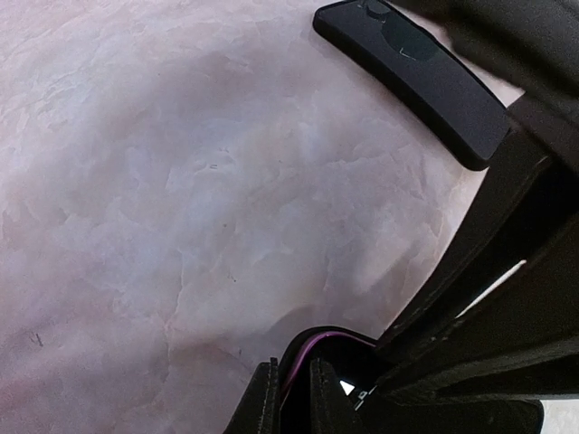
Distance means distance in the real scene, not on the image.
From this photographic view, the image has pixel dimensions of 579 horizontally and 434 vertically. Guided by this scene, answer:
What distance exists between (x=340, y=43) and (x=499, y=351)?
169 mm

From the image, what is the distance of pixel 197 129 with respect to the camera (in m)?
0.130

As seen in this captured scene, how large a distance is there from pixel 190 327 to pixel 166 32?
5.97 inches

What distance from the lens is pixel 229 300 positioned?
0.360 ft

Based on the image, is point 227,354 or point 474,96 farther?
point 474,96

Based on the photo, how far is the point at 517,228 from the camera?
0.203 feet

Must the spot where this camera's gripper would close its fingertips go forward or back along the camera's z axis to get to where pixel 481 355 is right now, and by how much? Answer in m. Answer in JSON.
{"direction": "back", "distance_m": 0.039}

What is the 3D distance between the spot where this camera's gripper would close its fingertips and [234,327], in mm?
27

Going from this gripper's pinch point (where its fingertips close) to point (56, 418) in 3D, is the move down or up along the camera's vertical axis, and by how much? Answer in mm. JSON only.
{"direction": "down", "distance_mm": 25}

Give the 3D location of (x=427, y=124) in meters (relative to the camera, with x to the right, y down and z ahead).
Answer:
(0.074, -0.050, 0.157)

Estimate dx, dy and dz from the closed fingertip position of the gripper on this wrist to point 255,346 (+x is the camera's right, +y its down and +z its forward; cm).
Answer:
(-1.3, -0.5, 1.2)

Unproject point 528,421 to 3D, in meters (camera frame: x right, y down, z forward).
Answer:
(0.119, 0.102, 0.104)

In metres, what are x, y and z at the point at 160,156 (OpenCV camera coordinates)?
(-0.053, -0.025, 0.123)

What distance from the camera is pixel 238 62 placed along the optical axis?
0.483ft

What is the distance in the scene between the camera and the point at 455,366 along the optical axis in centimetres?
6.2

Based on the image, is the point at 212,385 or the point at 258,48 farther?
the point at 258,48

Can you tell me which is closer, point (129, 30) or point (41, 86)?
point (41, 86)

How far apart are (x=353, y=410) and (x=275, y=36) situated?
17.6 centimetres

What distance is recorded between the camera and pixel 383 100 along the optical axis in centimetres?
15.7

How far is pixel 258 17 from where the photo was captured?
16.3 centimetres

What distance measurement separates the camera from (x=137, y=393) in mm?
92

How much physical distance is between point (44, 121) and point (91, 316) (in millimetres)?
96

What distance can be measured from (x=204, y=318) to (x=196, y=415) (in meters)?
0.036

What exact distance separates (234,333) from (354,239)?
0.059 metres

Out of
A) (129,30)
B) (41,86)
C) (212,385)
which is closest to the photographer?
(212,385)

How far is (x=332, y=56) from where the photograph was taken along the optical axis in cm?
16.2

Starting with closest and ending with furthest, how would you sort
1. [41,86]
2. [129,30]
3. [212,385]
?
[212,385] < [41,86] < [129,30]
